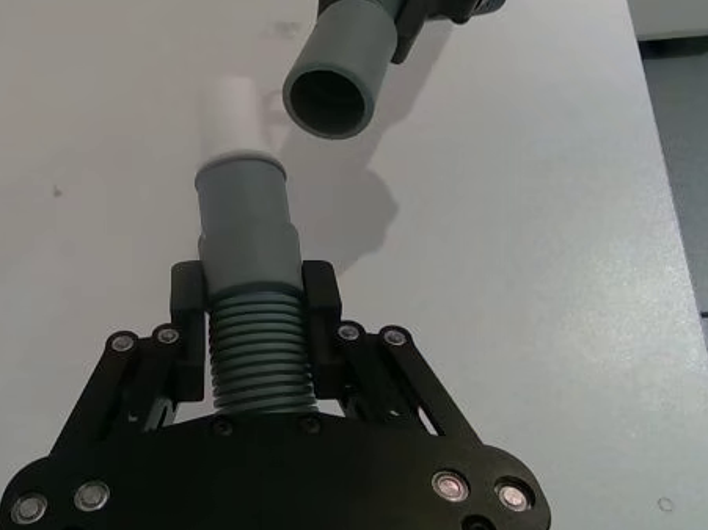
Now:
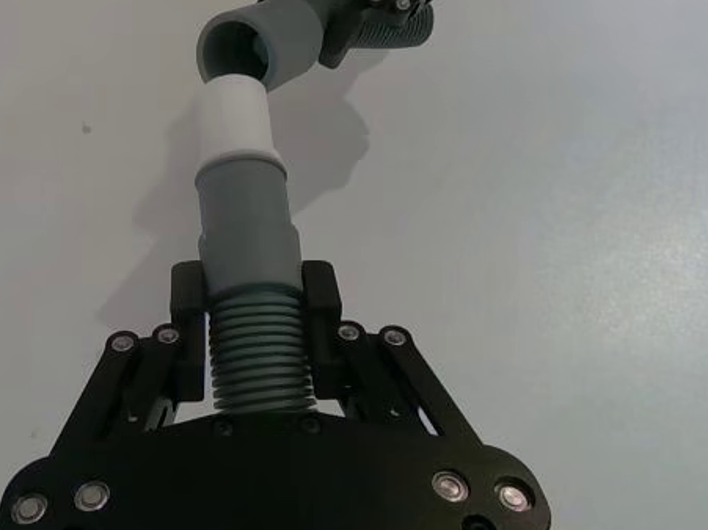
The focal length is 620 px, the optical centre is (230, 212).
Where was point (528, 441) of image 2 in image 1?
hidden
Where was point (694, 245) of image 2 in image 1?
[619, 267]
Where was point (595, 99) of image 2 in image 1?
[522, 140]
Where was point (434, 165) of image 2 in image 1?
[378, 208]
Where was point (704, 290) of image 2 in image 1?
[630, 309]
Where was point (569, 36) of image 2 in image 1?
[495, 86]
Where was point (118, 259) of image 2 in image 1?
[87, 311]
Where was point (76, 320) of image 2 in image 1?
[48, 370]
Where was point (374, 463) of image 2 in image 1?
on the gripper
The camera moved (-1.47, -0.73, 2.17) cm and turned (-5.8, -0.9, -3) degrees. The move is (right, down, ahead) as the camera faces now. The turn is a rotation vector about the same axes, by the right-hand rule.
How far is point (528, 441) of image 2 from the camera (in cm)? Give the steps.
Same point in image 1: hidden, so can't triangulate
Estimated depth ~ 22.9 cm
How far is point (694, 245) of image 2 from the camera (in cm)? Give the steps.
Same point in image 1: (619, 267)
Lens distortion: small
Corrected for the turn = (619, 267) rotated by (5.8, 0.9, 3) degrees = (629, 225)
Shift in x = 629 - 694 = -65 px
Pixels from centre = 629 - 230 = 399 px
Depth = (focal length * move right - pixels from centre * move ahead) / shift = (620 * (-1.47) - 399 * 2.17) / (-65) = (-911.4 - 865.83) / (-65) = -1777.23 / (-65) = 27.3 cm
